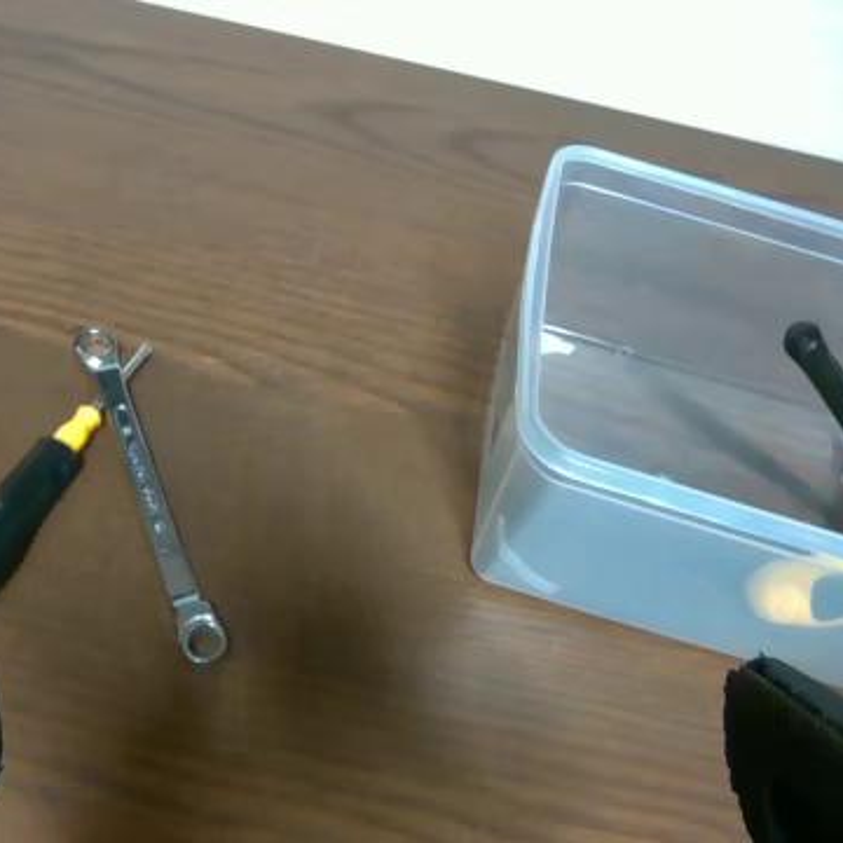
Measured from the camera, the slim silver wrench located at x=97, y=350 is 0.353m away.
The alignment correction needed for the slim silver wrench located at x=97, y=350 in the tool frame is 0.125m to the left and 0.052m down.
